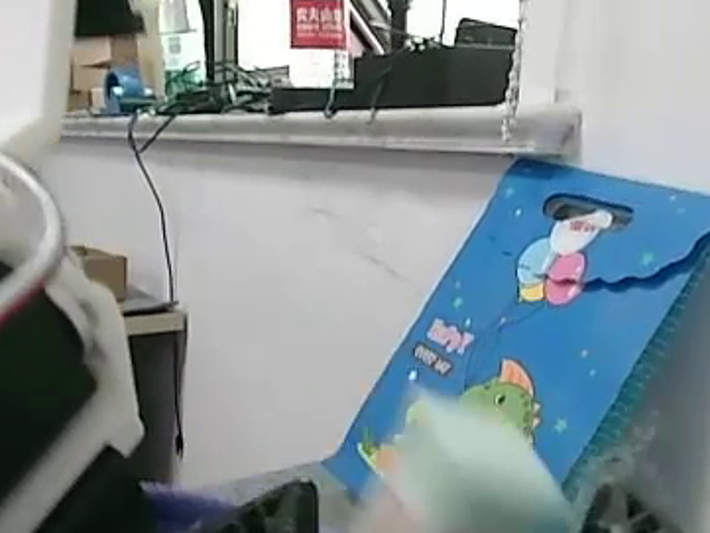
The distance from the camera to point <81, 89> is 161 cm.
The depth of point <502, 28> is 73 cm.
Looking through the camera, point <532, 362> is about 53 cm away.
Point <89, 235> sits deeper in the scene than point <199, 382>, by 39 cm.
